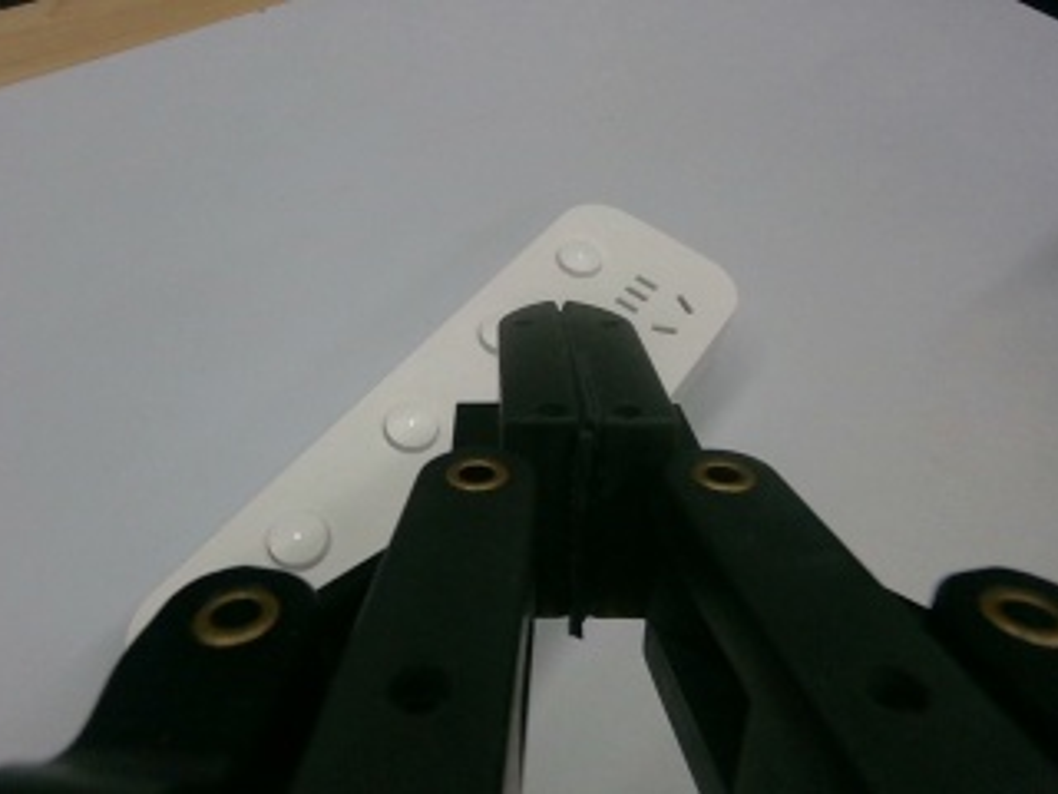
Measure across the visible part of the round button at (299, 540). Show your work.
True span ≈ 1.4 cm
Edge pixels: (269, 540), (328, 540)
Span in pixels = 328 - 269 = 59 px
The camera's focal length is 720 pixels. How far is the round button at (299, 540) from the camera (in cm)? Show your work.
Distance from the camera = focal length · true span / span in pixels = 720 · 1.4 / 59 = 17.1 cm
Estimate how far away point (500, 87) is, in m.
0.345
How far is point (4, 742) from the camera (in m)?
0.173
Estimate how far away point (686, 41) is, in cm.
38.5
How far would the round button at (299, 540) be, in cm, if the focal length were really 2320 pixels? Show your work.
Distance from the camera = focal length · true span / span in pixels = 2320 · 1.4 / 59 = 55.1 cm
